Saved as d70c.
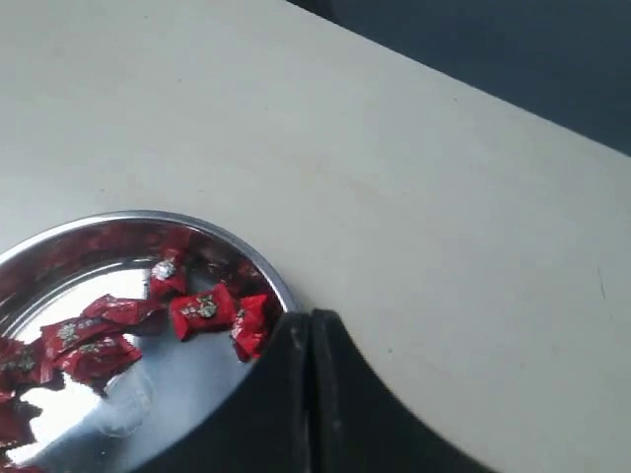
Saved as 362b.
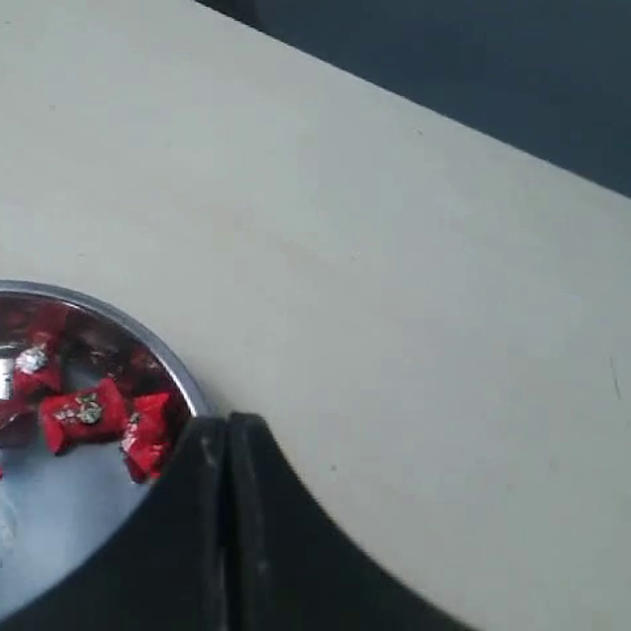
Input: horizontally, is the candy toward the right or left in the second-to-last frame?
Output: left
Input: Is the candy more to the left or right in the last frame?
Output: left
